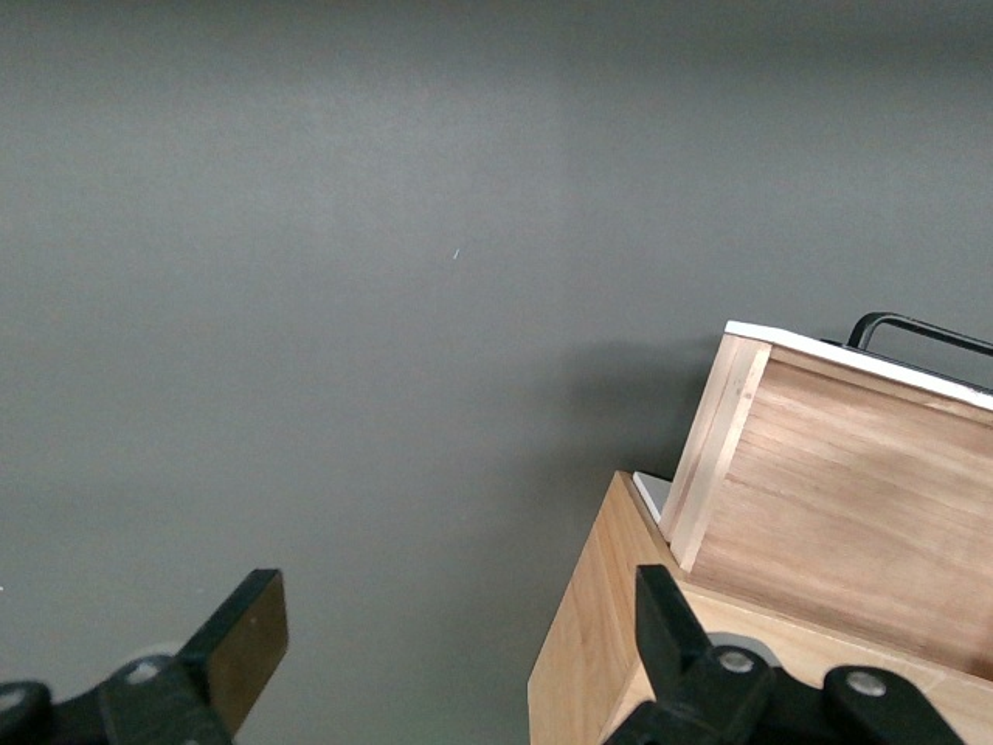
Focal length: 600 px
left or right of the jaws: the box near 582,651 -> Right.
Camera distance of the box near 582,651? -> ~50.1 cm.
